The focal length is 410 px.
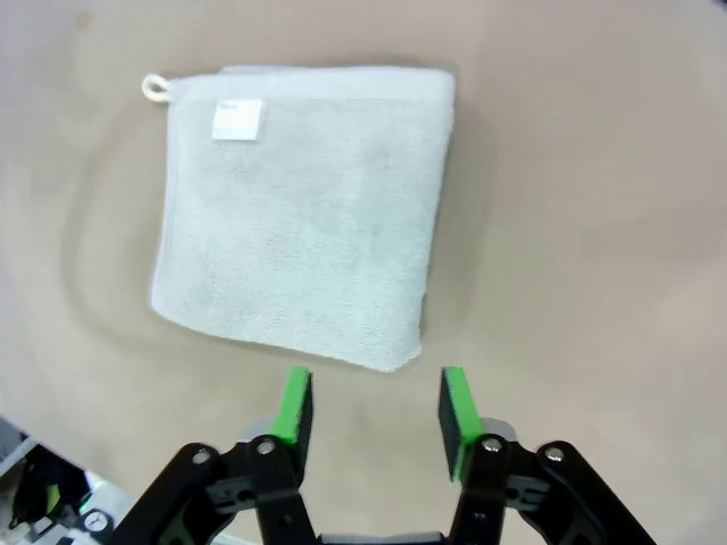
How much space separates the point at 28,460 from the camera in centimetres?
134.8

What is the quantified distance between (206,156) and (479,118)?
0.174 meters

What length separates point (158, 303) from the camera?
0.268 meters

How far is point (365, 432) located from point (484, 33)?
29.3 cm

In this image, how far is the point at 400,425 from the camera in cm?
29.8

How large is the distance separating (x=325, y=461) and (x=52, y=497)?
2.026 m

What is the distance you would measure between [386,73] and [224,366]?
241 millimetres

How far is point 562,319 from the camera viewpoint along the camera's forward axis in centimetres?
25.7

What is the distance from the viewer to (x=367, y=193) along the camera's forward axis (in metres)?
0.232

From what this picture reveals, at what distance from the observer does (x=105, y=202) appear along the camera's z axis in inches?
11.17

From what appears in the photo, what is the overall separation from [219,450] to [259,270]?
0.620 feet

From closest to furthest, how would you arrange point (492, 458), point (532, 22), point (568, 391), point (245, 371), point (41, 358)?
1. point (492, 458)
2. point (532, 22)
3. point (568, 391)
4. point (245, 371)
5. point (41, 358)

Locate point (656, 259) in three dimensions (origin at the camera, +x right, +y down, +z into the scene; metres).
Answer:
(0.201, -0.015, 0.235)

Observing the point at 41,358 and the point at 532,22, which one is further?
the point at 41,358

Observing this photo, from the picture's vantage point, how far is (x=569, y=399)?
27.3 centimetres

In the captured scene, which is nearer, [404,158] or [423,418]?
[404,158]

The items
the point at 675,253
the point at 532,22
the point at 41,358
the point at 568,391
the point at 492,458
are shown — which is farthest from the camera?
the point at 41,358

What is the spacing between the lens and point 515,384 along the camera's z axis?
0.903 feet

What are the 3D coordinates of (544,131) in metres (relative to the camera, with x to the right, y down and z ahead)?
(0.111, -0.092, 0.226)

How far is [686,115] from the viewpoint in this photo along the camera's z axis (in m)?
0.203

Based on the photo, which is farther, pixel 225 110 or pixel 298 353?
pixel 298 353

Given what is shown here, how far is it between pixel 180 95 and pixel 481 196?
0.696 feet

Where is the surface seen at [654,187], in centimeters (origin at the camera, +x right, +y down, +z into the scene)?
(19.3, -6.2, 22.2)
